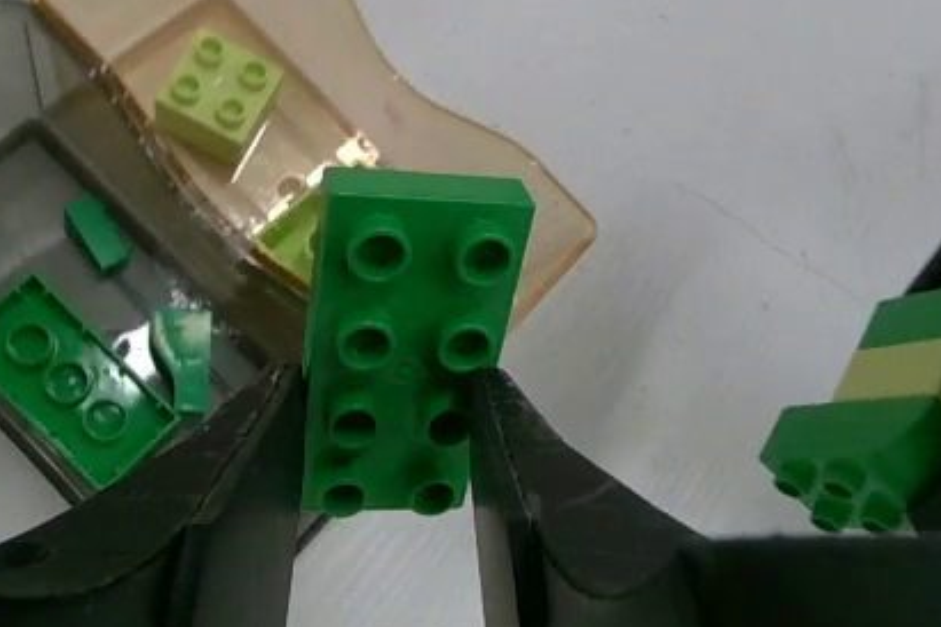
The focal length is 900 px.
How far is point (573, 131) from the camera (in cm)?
35.5
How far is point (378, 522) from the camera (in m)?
0.295
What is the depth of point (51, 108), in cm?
29.2
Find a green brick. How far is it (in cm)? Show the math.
Location: (420, 257)
Edge pixels: (308, 333), (497, 355)
Apparent size = √((497 - 308)² + (355 - 333)²) = 190 px
Physical size ≈ 2.9 cm
Depth = focal length · physical size / apparent size = 900 · 2.9 / 190 = 13.7 cm
